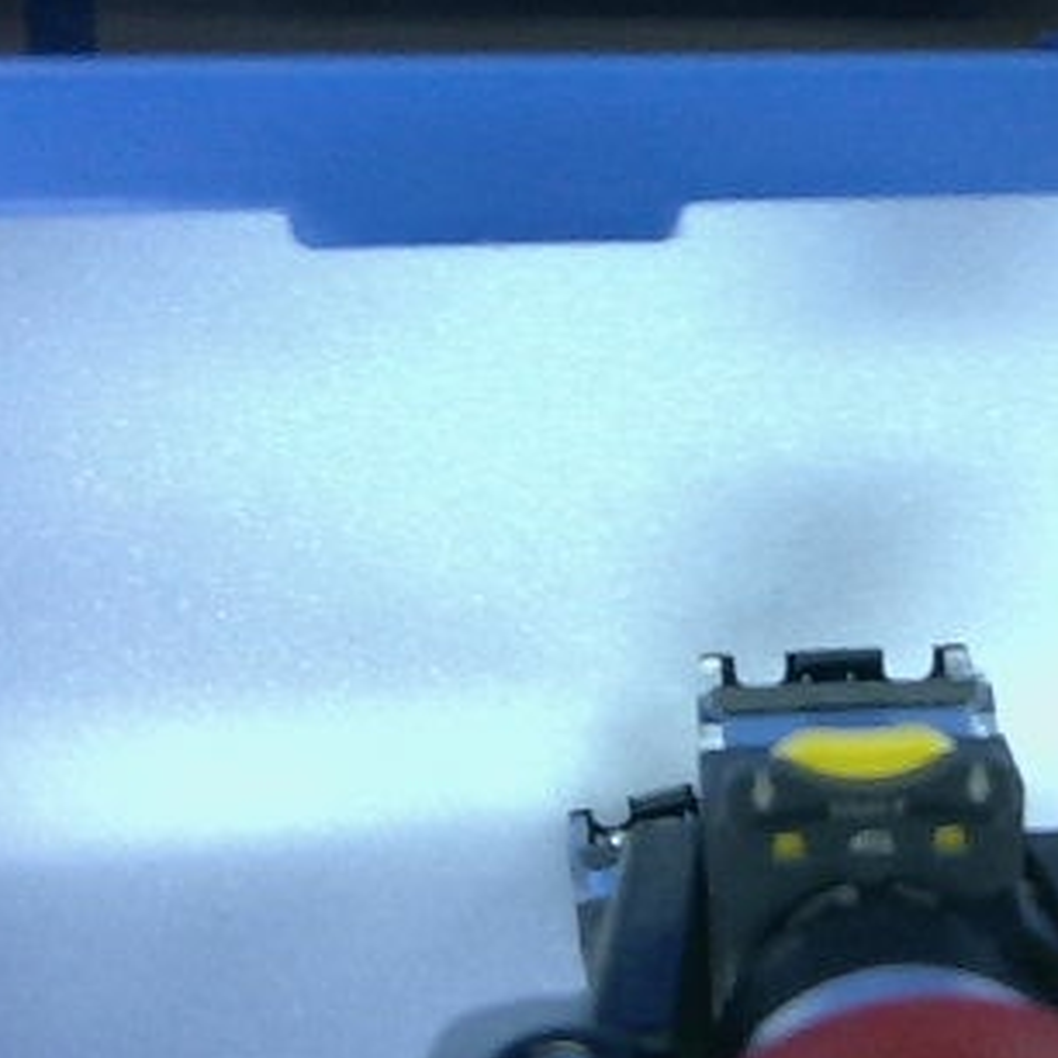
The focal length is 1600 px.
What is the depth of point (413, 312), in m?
0.240
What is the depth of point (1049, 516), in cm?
25.9
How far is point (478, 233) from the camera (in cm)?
12.5
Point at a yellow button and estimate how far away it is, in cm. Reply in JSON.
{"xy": [831, 752], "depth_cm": 15.0}
